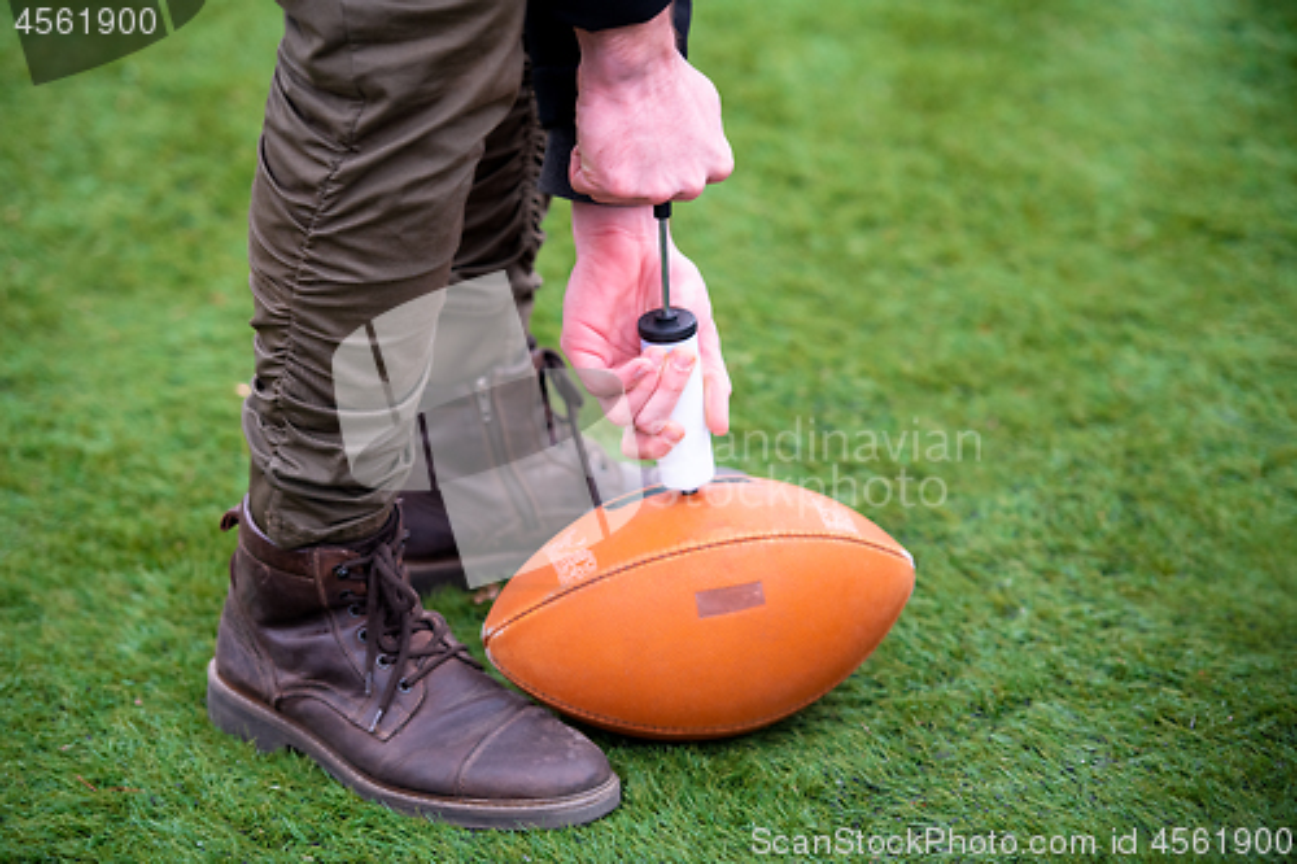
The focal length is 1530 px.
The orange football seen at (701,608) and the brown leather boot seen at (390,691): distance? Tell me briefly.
Around 20.6 centimeters.

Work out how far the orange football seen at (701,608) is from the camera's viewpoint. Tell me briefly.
I'd estimate 95.7 centimeters.

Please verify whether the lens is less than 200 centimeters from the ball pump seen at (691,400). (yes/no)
yes

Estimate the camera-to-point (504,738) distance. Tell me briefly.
The camera is 96.3 centimeters from point (504,738).

